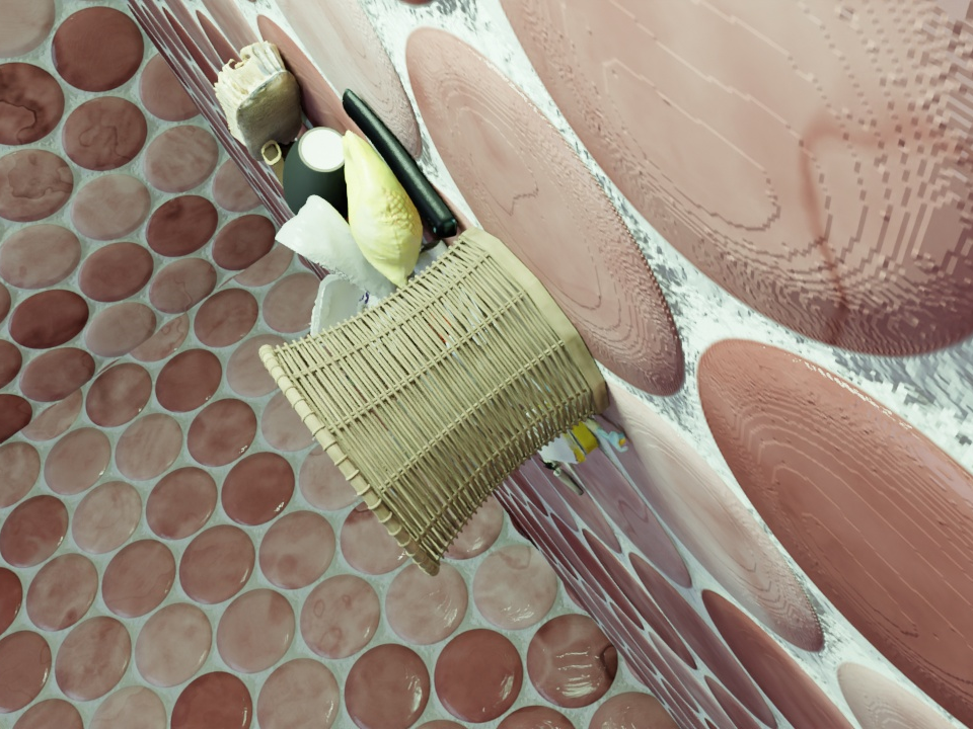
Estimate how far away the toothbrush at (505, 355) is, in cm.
96.9
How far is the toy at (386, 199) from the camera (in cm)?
89.4
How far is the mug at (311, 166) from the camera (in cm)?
99.5
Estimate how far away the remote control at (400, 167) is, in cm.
79.1
